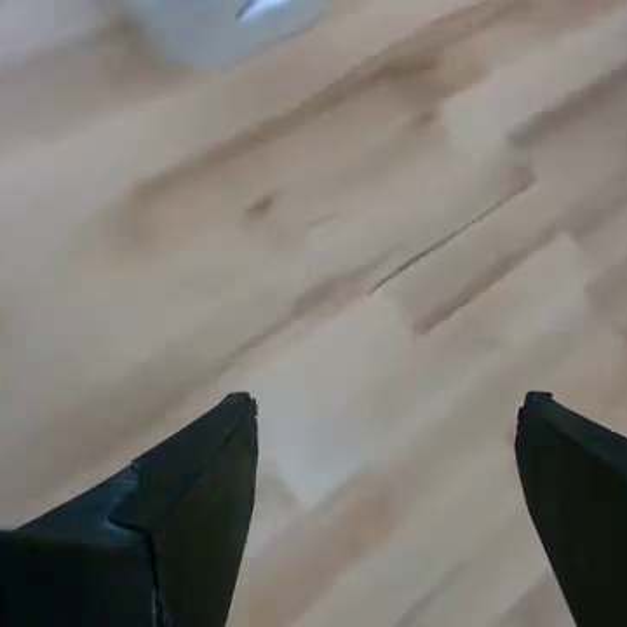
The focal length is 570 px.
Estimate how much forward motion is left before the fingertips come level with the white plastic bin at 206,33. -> For the fingertips to be even with the white plastic bin at 206,33, the arm must advance 0.280 metres.
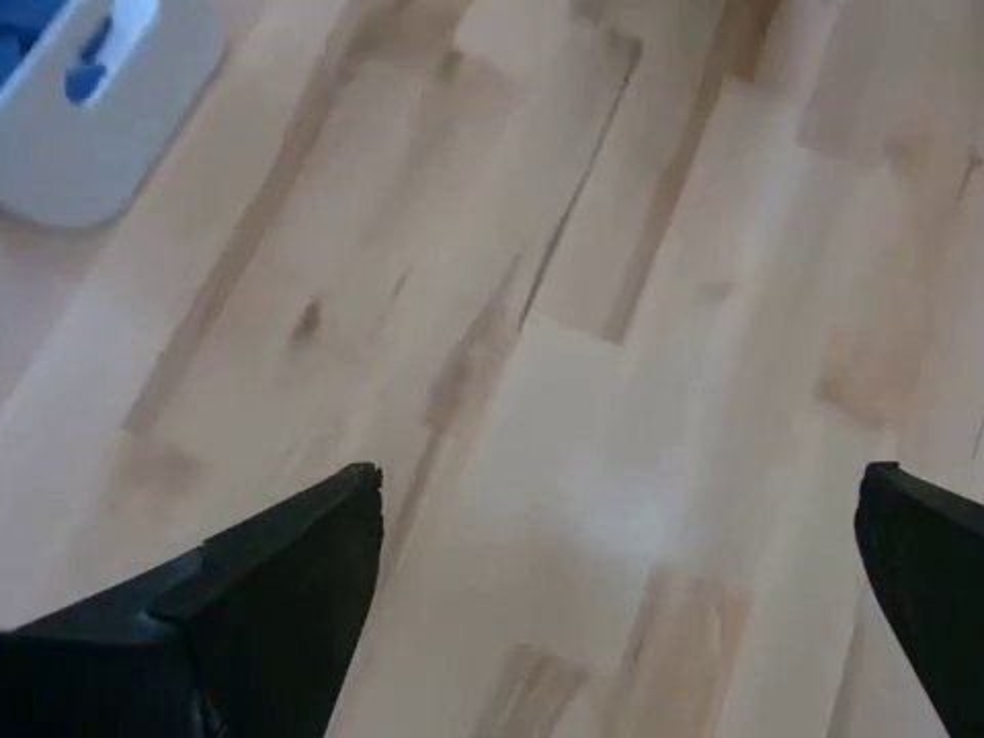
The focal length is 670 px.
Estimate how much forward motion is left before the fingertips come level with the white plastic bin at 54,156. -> For the fingertips to be even with the white plastic bin at 54,156, the arm must advance 0.153 metres.
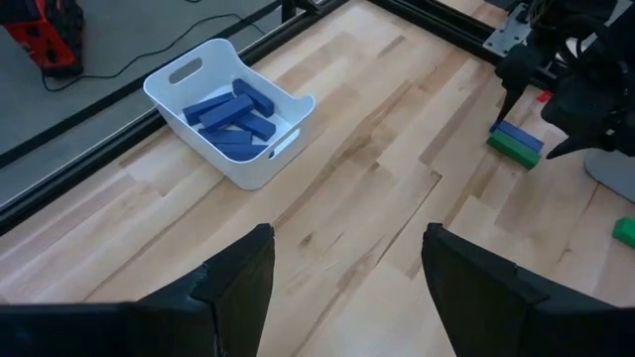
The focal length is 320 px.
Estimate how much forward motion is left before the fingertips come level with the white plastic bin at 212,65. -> For the fingertips to be even with the white plastic bin at 212,65, the arm must advance 0.406 metres.
